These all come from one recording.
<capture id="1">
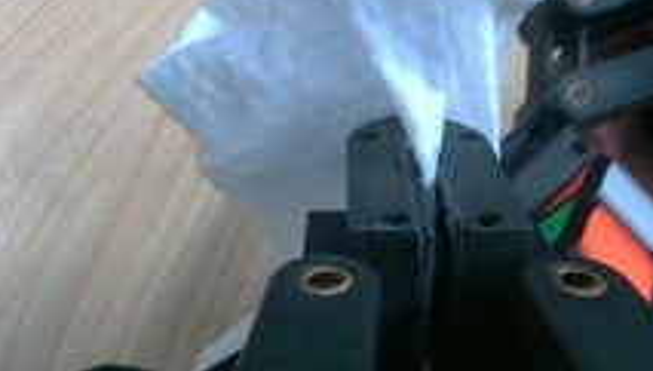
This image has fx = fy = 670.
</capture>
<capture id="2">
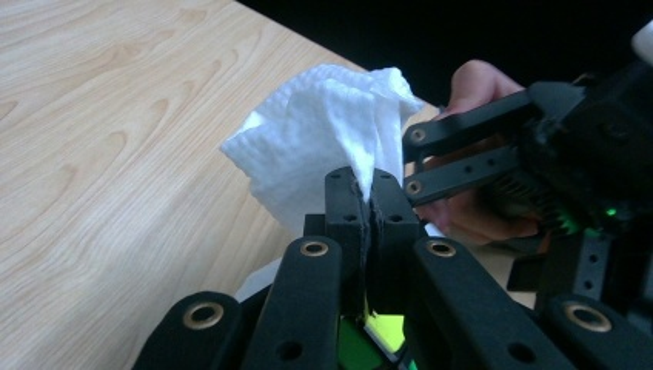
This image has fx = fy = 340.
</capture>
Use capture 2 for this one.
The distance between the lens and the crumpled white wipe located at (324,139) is 11.0 cm.
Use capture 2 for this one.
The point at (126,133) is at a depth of 23.5 cm.
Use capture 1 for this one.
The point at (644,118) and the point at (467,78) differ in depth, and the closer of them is the point at (467,78).
